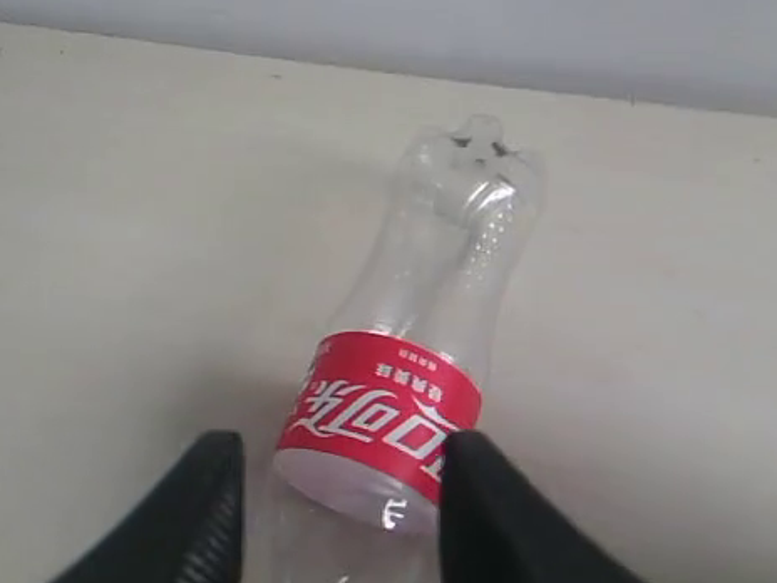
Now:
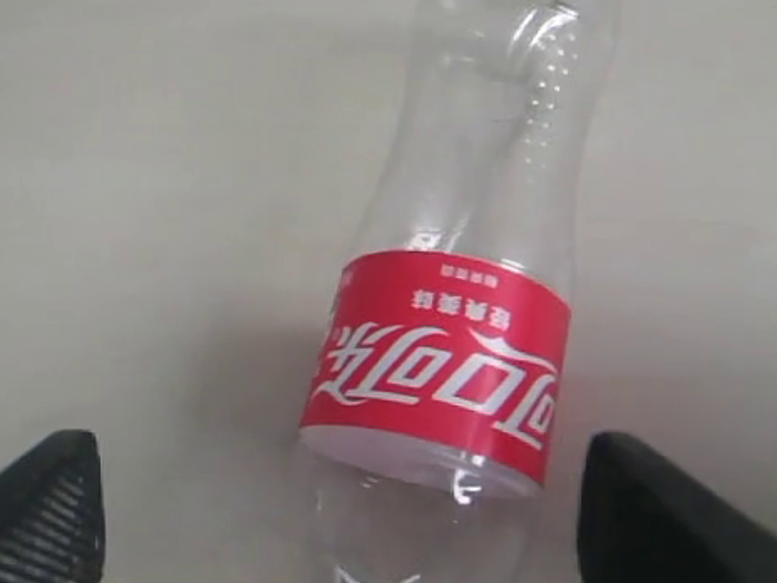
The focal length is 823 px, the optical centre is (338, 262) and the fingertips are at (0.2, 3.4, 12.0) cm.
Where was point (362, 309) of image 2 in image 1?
[337, 370]
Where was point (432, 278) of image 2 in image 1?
[392, 357]
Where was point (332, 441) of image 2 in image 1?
[300, 464]
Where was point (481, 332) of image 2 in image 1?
[421, 401]
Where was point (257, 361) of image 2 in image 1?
[234, 403]
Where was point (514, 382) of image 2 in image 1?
[439, 440]
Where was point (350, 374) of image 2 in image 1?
[324, 415]
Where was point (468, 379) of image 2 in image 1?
[408, 431]
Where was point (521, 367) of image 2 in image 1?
[444, 431]
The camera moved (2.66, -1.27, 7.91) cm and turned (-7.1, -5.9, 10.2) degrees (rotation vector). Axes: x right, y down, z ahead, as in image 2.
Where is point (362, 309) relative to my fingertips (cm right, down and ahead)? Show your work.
In image 1: (337, 370)
Lens distortion: small
With the camera's turn undone = (337, 370) rotated by (7.1, 5.9, -10.2) degrees = (431, 259)
Disparity in x = 431 − 362 = 69 px
Pixels from centre = 431 − 338 = 93 px
Depth = (focal length × move right − pixels from centre × move ahead) ÷ disparity = (823 × 2.66 − 93 × 7.91) ÷ 69 = (2189.18 − 735.63) ÷ 69 = 1453.55 ÷ 69 = 21.1 cm
Right of the camera = (x − centre x) × depth ÷ focal length = (362 − 338) × 21.1 ÷ 823 = 0.6 cm
Down from the camera = (y − centre y) × depth ÷ focal length = (309 − 262) × 21.1 ÷ 823 = 1.2 cm
Offset = (right, down, depth) − fingertips = (0.6, 1.2, 21.1) − (0.2, 3.4, 12.0) = (0.4, -2.2, 9.1) cm
Between the fingers? no
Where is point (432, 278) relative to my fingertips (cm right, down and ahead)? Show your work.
In image 1: (392, 357)
Lens distortion: small
With the camera's turn undone = (392, 357) rotated by (7.1, 5.9, -10.2) degrees = (484, 237)
Disparity in x = 484 − 432 = 52 px
Pixels from centre = 484 − 338 = 146 px
Depth = (focal length × move right − pixels from centre × move ahead) ÷ disparity = (823 × 2.66 − 146 × 7.91) ÷ 52 = (2189.18 − 1154.86) ÷ 52 = 1034.32 ÷ 52 = 19.9 cm
Right of the camera = (x − centre x) × depth ÷ focal length = (432 − 338) × 19.9 ÷ 823 = 2.3 cm
Down from the camera = (y − centre y) × depth ÷ focal length = (278 − 262) × 19.9 ÷ 823 = 0.4 cm
Offset = (right, down, depth) − fingertips = (2.3, 0.4, 19.9) − (0.2, 3.4, 12.0) = (2.1, -3.0, 7.9) cm
Between the fingers? no
